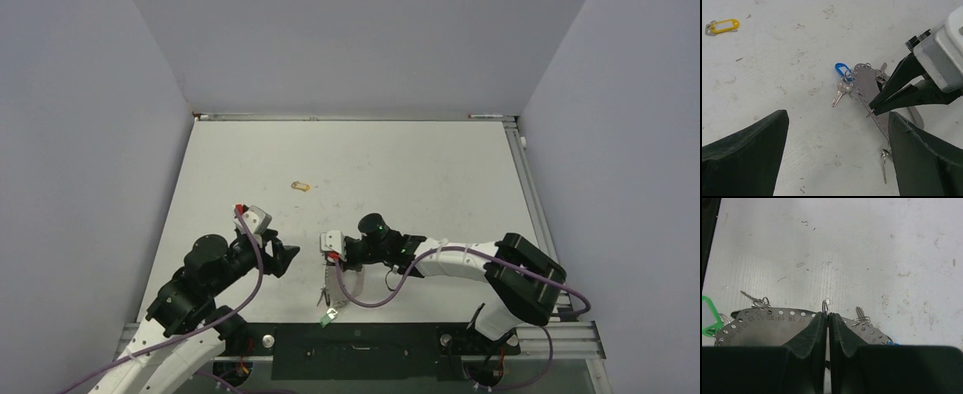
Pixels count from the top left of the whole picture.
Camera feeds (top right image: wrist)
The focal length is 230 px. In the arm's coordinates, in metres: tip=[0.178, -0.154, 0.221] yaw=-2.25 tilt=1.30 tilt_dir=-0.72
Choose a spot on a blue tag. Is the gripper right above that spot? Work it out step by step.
Blue tag: at (841, 70)
Where the gripper would land: (821, 156)
Offset right in the image ≈ 0.027 m
Offset up in the image ≈ 0.146 m
Image right, in the arm's axes = (cos(yaw), sin(yaw)) = (cos(-2.25), sin(-2.25)) = (-0.628, -0.778)
Image up, in the arm's axes = (-sin(yaw), cos(yaw)) = (0.778, -0.628)
Move = offset right · image right + offset up · image up = 0.027 · (-0.628, -0.778) + 0.146 · (0.778, -0.628) = (0.097, -0.113) m
Target = tip + move = (0.178, -0.154) + (0.097, -0.113) = (0.275, -0.267) m
Distance to move = √(0.097² + (-0.113)²) = 0.149 m
Lined up (within 0.02 m)? 0.149 ≥ 0.02, so no
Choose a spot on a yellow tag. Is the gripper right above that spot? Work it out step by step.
Yellow tag: at (723, 25)
Where the gripper would land: (821, 156)
Offset right in the image ≈ -0.187 m
Offset up in the image ≈ 0.218 m
Image right, in the arm's axes = (cos(yaw), sin(yaw)) = (cos(-2.25), sin(-2.25)) = (-0.628, -0.778)
Image up, in the arm's axes = (-sin(yaw), cos(yaw)) = (0.778, -0.628)
Move = offset right · image right + offset up · image up = -0.187 · (-0.628, -0.778) + 0.218 · (0.778, -0.628) = (0.287, 0.009) m
Target = tip + move = (0.178, -0.154) + (0.287, 0.009) = (0.465, -0.145) m
Distance to move = √(0.287² + 0.009²) = 0.287 m
Lined up (within 0.02 m)? 0.287 ≥ 0.02, so no
